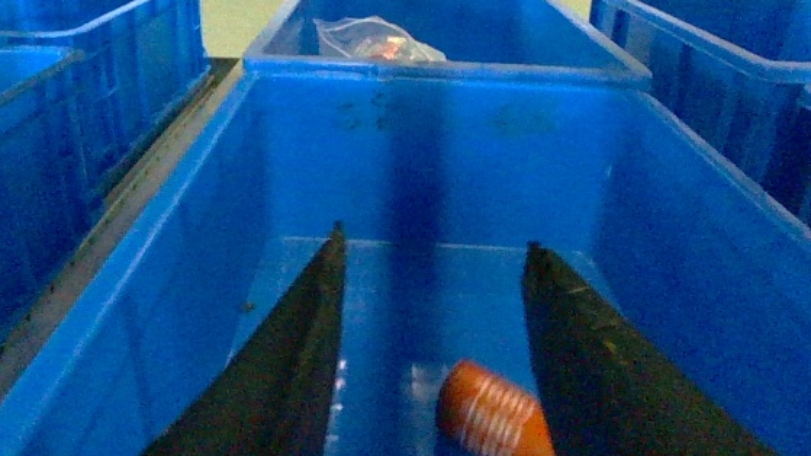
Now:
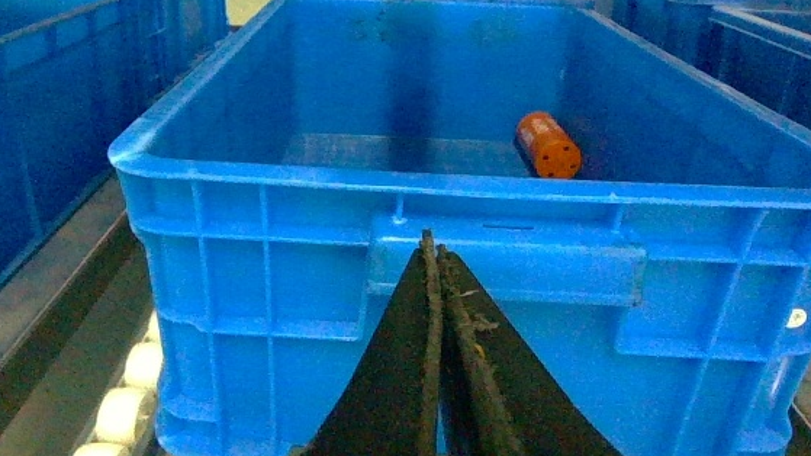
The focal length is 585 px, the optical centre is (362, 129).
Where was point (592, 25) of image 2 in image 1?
[652, 120]
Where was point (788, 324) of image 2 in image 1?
out of view
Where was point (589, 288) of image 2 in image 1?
out of view
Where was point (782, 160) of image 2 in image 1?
out of view
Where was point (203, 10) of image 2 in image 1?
[172, 49]
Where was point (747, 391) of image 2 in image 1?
out of view
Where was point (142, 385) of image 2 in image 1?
out of view
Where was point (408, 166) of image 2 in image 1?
[412, 289]
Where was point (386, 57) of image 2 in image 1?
[385, 148]
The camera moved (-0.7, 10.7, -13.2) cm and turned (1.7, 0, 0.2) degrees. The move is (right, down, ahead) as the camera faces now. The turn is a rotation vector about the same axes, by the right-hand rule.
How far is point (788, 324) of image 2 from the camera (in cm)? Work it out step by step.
In image 1: out of view, so can't triangulate
Depth ≈ 24.7 cm
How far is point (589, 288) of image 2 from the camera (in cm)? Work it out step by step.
In image 1: out of view, so can't triangulate
Depth ≈ 22.3 cm
